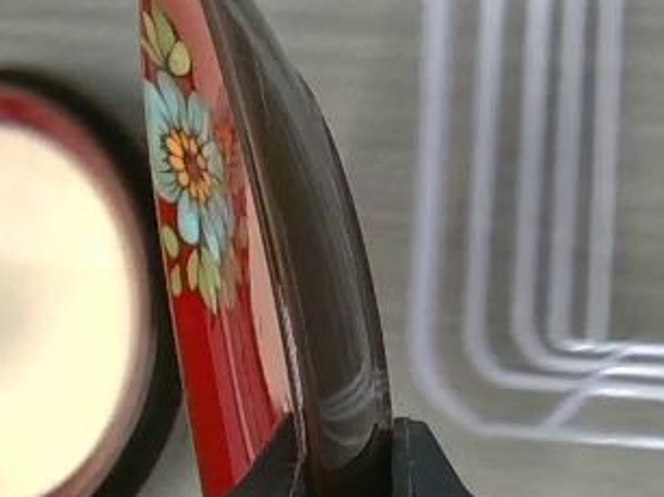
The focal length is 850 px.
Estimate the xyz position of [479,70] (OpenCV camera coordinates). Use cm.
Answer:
(5.4, -6.5, 31.6)

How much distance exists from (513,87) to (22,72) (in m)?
0.206

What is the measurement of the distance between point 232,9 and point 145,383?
0.226 m

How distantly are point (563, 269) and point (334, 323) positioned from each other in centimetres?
19.4

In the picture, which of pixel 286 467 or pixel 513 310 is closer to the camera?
pixel 286 467

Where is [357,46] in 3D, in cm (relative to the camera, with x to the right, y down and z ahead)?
(1.1, -7.8, 33.9)

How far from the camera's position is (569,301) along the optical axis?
292 millimetres

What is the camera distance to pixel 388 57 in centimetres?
33.3

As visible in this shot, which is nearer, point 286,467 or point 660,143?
point 286,467

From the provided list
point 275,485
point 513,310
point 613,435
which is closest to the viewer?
point 275,485

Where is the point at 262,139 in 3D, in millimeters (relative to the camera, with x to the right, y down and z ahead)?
(-9, -14, 115)

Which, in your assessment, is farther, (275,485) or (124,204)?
(124,204)

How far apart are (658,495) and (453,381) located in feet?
0.267

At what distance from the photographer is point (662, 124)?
0.284 meters

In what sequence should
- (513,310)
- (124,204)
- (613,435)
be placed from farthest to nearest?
1. (124,204)
2. (513,310)
3. (613,435)

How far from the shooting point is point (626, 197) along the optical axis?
287 millimetres

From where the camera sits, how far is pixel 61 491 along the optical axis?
343 millimetres

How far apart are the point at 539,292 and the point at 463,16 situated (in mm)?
107

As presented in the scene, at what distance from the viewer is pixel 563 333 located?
11.46 inches

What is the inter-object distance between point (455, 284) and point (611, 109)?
82 millimetres

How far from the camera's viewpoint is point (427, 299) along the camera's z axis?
12.42 inches

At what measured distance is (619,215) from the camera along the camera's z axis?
287mm

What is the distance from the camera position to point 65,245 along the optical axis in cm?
36.8
